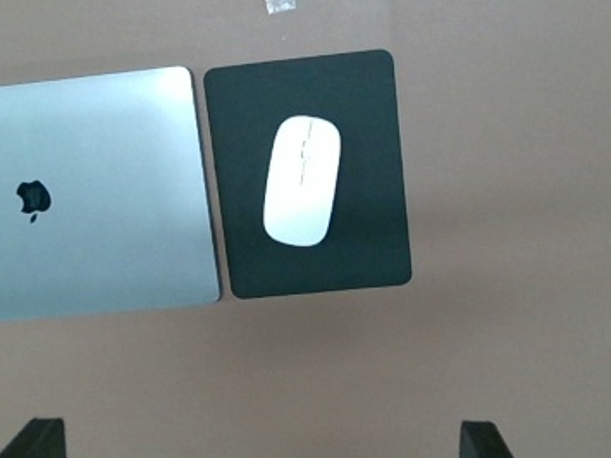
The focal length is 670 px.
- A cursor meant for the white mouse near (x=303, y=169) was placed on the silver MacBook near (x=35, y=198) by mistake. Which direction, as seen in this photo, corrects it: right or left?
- Right
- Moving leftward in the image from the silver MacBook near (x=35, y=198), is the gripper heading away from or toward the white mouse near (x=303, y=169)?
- Away from
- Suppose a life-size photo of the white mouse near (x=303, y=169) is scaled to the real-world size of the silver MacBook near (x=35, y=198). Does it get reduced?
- No
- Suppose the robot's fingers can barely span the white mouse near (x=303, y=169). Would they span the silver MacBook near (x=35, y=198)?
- No
